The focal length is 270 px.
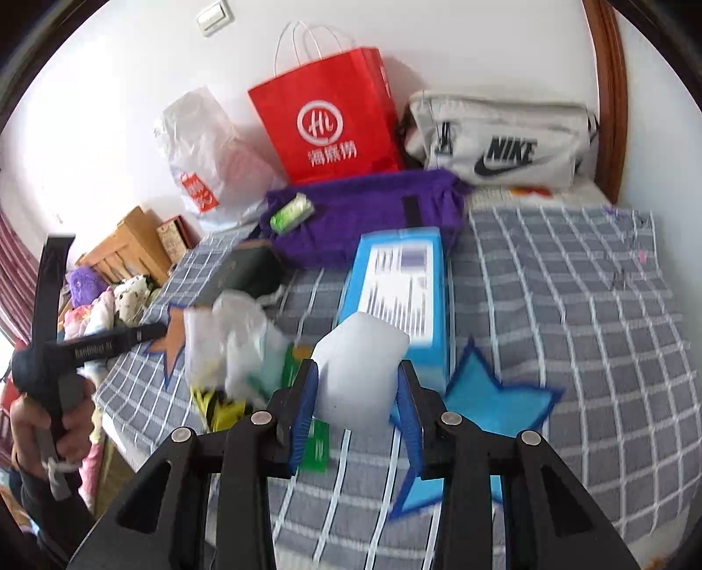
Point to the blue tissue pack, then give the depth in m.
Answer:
[397,285], 0.237 m

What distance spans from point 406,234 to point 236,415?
0.249m

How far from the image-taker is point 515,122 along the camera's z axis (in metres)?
0.309

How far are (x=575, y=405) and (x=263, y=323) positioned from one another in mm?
298

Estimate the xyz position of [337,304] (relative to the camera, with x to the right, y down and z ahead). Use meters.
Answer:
(-0.023, 0.008, 0.322)

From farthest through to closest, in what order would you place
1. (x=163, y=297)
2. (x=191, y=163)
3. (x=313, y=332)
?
(x=163, y=297), (x=191, y=163), (x=313, y=332)

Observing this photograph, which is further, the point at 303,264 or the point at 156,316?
the point at 156,316

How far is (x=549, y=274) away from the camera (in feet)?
0.848

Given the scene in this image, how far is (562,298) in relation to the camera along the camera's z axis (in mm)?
230

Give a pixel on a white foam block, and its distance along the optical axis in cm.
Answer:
(360, 368), 11.7 cm

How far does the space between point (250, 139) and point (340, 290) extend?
50.1 centimetres

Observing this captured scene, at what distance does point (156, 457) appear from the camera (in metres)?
0.048

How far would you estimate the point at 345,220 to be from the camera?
0.434m

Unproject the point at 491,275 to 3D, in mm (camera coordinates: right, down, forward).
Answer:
(154, -27, 283)

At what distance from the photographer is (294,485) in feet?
0.640

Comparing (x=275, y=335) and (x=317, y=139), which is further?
(x=317, y=139)

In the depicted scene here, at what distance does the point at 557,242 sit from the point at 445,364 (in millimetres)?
258

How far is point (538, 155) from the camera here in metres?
0.323

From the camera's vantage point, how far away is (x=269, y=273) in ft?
1.162
